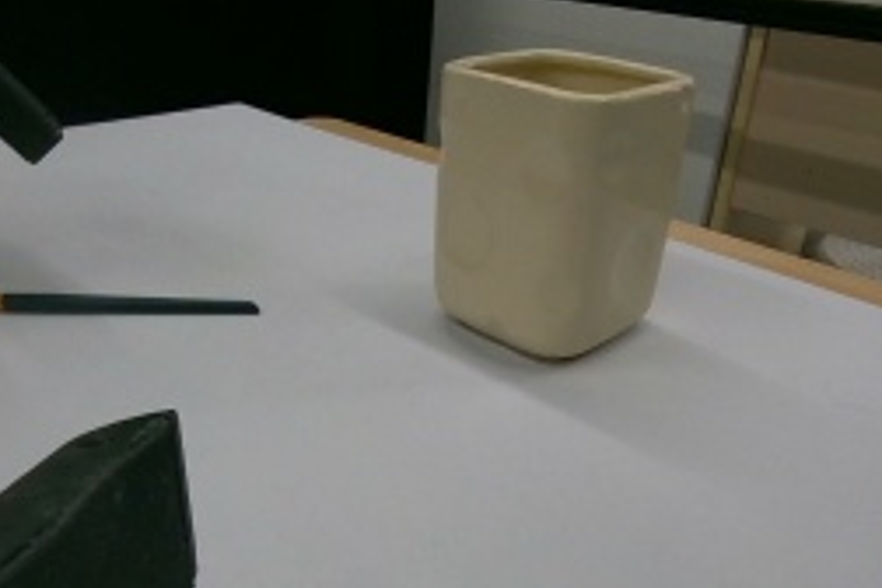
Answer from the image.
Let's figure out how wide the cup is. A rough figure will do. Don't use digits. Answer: Ten centimetres
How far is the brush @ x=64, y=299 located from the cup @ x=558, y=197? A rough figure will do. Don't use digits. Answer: Twenty-two centimetres
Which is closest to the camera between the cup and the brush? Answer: The cup
